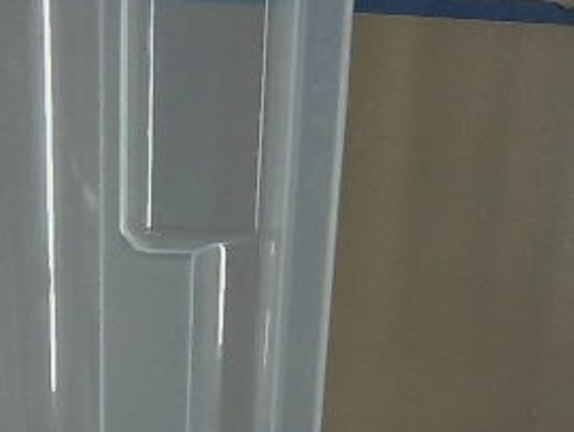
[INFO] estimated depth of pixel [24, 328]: 46.0 centimetres
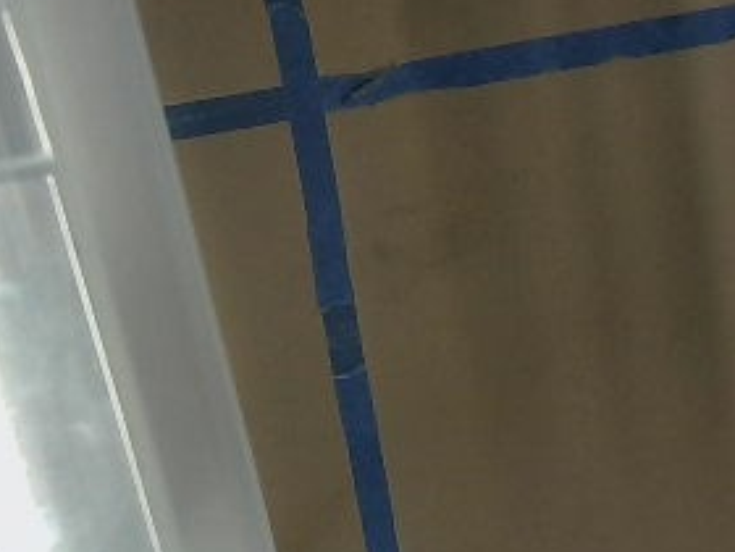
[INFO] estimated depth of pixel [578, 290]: 35.7 centimetres
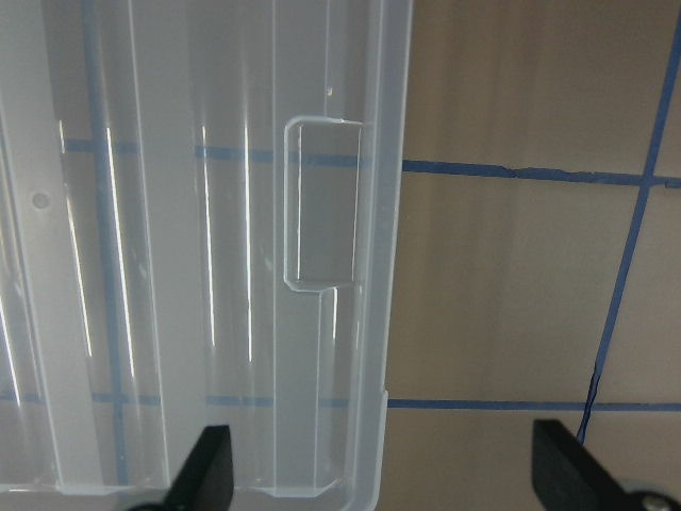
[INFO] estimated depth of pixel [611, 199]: 44.8 centimetres
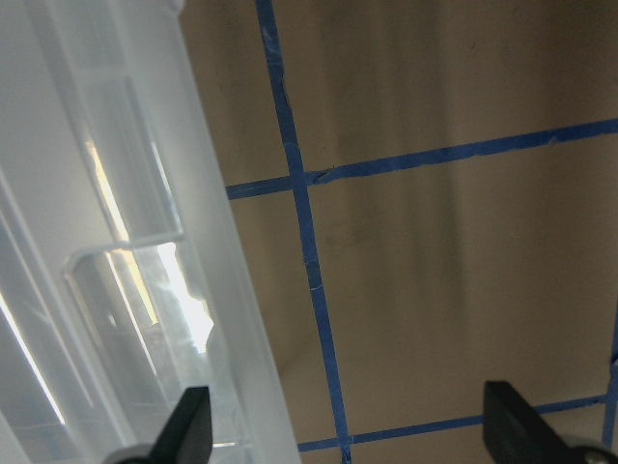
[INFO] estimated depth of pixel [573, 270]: 34.1 centimetres
